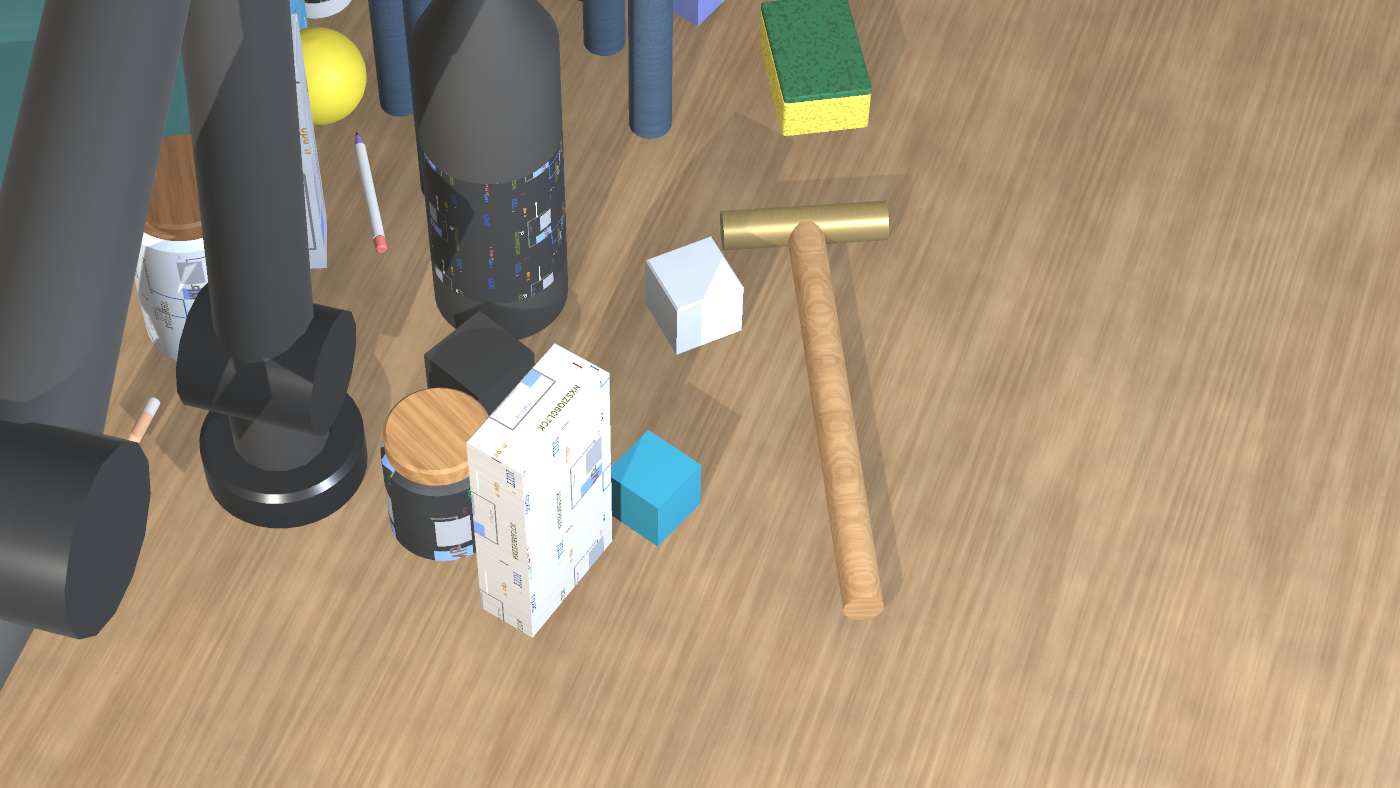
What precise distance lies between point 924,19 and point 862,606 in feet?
1.673

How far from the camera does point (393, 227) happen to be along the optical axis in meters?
1.807

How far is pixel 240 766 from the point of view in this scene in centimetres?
156.2

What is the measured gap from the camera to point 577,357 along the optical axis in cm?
152.7

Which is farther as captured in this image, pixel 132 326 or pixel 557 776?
pixel 132 326

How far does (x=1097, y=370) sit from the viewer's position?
5.725 feet

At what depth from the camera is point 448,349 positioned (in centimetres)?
168.5

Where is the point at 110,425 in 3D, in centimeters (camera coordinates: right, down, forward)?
(-37.3, 2.0, 170.6)

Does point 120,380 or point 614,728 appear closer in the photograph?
point 614,728

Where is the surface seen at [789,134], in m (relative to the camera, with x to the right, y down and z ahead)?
(0.062, -0.179, 1.859)

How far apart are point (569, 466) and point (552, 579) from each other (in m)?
0.094

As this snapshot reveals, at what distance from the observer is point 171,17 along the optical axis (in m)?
1.128

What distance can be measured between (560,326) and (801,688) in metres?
0.310

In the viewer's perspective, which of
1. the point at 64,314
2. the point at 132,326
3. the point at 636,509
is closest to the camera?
the point at 64,314

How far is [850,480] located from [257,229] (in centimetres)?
40.4

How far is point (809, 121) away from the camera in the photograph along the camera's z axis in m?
1.852

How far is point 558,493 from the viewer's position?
5.056 ft
